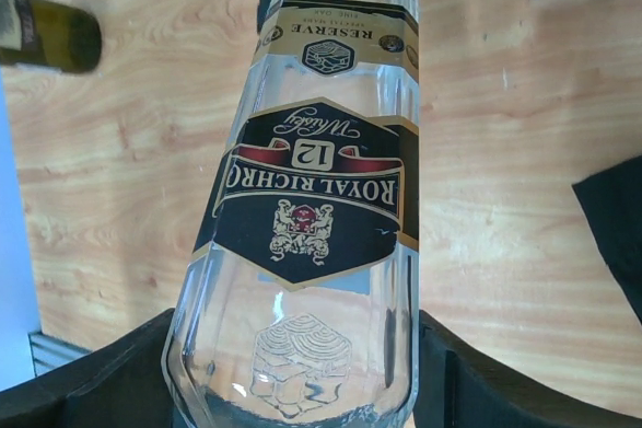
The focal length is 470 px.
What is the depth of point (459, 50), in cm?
28.9
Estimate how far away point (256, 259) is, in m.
0.125
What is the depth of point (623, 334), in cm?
25.9
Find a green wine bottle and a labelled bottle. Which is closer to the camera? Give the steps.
Green wine bottle: pixel (3, 30), depth ≈ 45.1 cm
Labelled bottle: pixel (290, 360), depth ≈ 11.4 cm
Comparison: 11.4 < 45.1
Closer to the camera: labelled bottle
